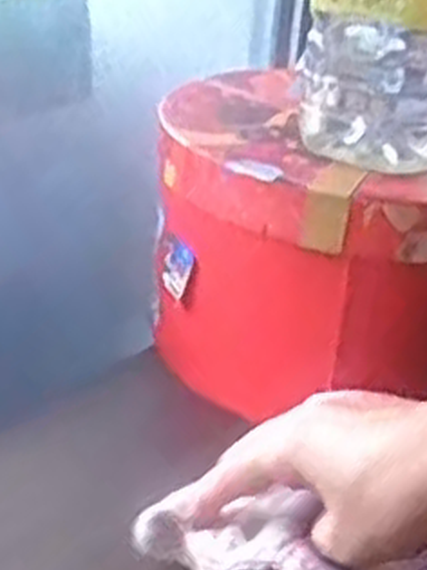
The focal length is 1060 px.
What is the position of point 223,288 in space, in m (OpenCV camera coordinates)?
(0.006, 0.002, 0.612)

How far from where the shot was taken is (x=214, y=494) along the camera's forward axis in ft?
1.601

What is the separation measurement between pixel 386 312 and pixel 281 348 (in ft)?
0.209

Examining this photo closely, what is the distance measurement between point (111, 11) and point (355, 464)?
0.724 m

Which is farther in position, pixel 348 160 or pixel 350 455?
pixel 348 160

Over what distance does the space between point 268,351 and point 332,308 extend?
0.052 metres

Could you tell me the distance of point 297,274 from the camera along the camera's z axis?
0.573 meters

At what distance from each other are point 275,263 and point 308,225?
0.033m

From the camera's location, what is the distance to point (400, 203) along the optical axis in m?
0.539

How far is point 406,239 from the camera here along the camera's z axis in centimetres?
55.3

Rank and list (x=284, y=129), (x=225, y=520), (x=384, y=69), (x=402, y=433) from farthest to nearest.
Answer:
1. (x=284, y=129)
2. (x=384, y=69)
3. (x=225, y=520)
4. (x=402, y=433)

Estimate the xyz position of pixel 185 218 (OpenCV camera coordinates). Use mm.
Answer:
(-16, -39, 619)

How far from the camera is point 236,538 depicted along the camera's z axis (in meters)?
0.496

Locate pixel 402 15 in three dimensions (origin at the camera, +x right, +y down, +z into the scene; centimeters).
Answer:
(10.0, -14.2, 55.7)

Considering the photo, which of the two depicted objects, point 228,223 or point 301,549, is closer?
point 301,549

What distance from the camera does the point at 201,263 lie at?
61.8 centimetres

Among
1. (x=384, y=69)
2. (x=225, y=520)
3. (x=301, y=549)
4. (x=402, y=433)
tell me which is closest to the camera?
(x=402, y=433)

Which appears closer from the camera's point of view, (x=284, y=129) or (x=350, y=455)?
(x=350, y=455)

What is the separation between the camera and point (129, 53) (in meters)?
1.033

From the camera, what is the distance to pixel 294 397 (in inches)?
24.03

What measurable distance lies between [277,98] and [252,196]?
6.97 inches

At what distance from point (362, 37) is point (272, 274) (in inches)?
5.43

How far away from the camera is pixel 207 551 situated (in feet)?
1.617
